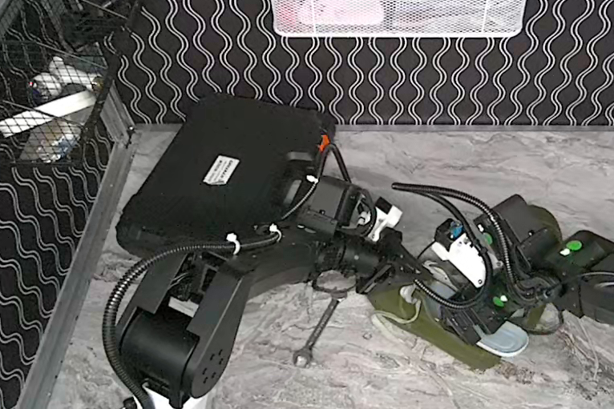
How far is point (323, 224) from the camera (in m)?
0.809
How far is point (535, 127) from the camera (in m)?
1.267
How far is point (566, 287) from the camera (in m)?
0.605
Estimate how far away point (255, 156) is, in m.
1.087
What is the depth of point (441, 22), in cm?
92.1
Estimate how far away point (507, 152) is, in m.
1.207
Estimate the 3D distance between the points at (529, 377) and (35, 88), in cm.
83.9
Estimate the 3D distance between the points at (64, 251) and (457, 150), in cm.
75.3
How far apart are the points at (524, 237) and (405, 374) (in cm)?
35.0
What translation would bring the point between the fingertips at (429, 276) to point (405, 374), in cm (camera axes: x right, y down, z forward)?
-3.6, 14.7, -0.8
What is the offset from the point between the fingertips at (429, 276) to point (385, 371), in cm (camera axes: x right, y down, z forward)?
-6.8, 14.5, -0.5
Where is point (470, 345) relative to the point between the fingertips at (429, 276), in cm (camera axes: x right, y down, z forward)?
4.0, 6.8, -14.8
